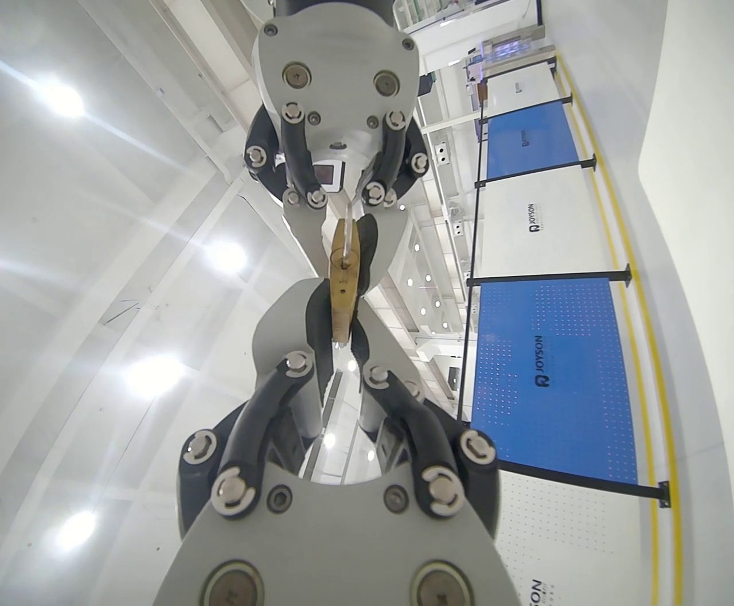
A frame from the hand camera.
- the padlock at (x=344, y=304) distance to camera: 11.9 cm
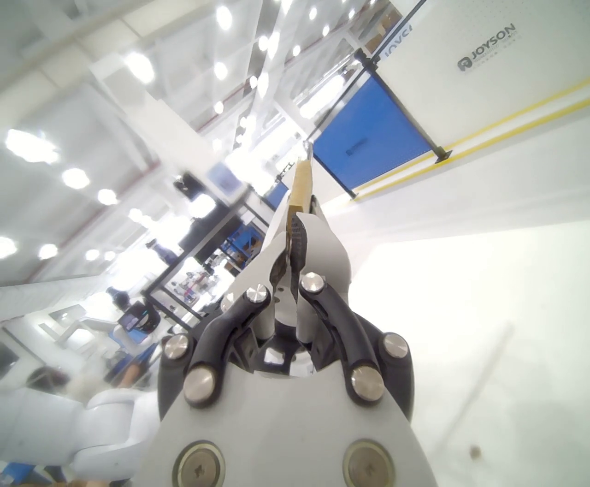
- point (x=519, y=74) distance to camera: 131.7 cm
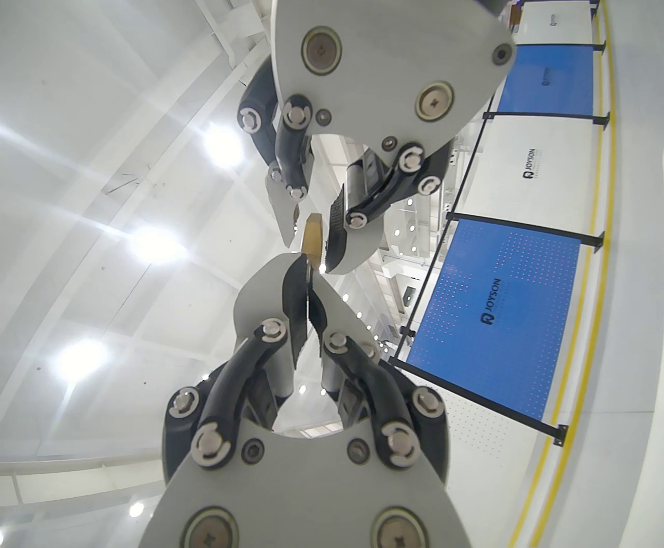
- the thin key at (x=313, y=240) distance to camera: 16.1 cm
